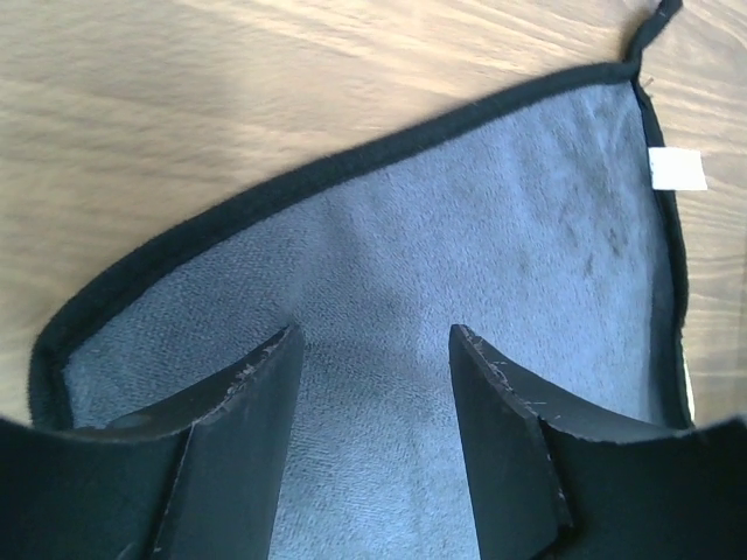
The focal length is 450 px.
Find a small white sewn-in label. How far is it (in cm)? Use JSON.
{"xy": [675, 166], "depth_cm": 25.8}
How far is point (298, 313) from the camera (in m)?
0.153
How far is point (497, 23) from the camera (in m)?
0.192
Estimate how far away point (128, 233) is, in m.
0.129
